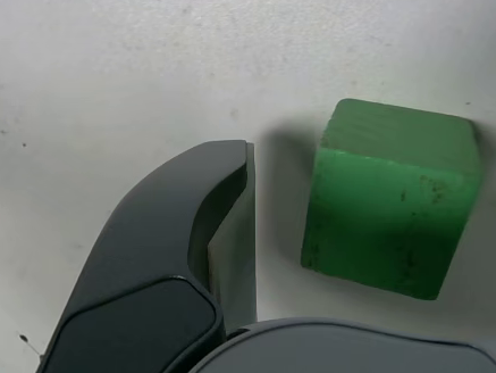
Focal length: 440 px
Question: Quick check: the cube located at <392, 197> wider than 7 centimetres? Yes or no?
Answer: no

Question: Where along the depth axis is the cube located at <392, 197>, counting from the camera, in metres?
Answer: 0.103 metres, roughly.

